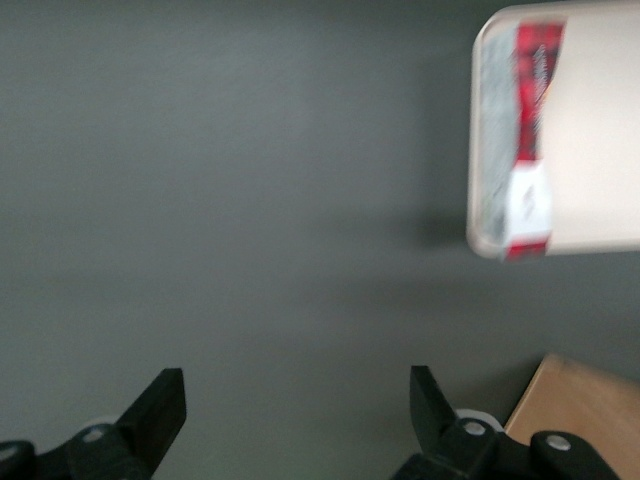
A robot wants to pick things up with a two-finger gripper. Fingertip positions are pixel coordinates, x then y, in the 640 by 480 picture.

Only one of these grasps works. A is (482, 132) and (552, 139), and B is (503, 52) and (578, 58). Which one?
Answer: A

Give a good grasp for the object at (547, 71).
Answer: [[479, 149], [550, 151]]

